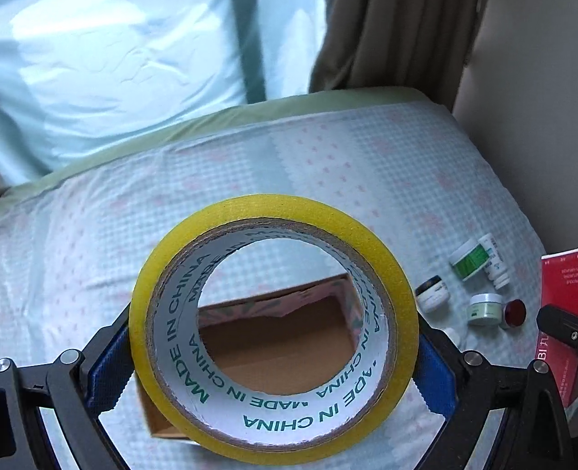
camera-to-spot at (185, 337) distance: 0.105m
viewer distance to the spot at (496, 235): 0.490m
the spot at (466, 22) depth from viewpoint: 0.495m
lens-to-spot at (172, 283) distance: 0.090m
